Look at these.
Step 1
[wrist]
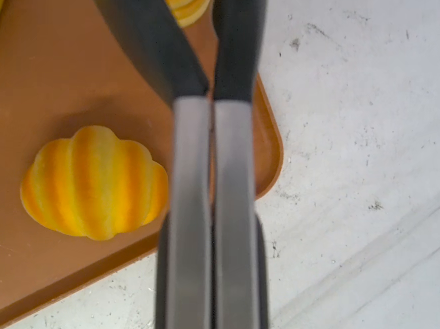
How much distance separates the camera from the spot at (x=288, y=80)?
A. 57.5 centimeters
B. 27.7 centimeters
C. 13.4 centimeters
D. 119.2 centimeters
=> B
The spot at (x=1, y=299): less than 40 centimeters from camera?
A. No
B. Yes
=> B
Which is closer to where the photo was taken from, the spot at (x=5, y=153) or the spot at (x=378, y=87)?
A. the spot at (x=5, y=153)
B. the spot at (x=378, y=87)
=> A
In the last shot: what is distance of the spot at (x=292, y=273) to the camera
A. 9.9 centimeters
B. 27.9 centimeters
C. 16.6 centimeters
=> B
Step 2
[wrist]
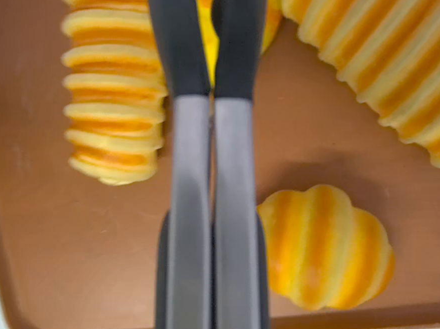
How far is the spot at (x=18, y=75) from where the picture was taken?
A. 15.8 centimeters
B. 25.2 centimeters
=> B
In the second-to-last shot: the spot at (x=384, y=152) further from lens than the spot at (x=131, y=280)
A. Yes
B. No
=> A
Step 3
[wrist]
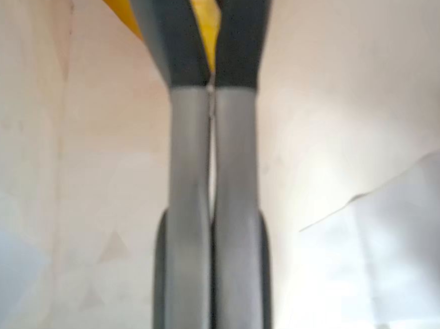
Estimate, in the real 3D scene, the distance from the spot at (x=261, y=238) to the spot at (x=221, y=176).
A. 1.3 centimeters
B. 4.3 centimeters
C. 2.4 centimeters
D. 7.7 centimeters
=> A
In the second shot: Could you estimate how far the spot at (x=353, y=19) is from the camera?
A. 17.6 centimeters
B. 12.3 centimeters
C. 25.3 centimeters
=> A
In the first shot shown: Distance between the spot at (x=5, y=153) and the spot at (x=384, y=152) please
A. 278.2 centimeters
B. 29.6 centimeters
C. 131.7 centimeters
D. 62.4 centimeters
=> B
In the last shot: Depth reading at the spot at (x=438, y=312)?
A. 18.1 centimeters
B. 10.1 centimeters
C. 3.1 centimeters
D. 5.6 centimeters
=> A
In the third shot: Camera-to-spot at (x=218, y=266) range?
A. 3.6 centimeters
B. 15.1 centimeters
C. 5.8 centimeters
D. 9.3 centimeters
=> C
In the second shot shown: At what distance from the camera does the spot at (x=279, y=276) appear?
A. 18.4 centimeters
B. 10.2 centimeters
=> A
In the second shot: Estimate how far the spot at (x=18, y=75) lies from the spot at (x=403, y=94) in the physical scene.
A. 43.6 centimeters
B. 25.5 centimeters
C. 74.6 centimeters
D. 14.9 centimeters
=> B
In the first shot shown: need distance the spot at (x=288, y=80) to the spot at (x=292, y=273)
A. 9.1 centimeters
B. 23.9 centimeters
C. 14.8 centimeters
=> C
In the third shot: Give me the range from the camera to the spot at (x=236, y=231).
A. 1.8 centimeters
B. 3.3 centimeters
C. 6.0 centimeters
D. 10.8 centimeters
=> C
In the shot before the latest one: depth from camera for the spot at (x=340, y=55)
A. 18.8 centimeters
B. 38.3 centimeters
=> A
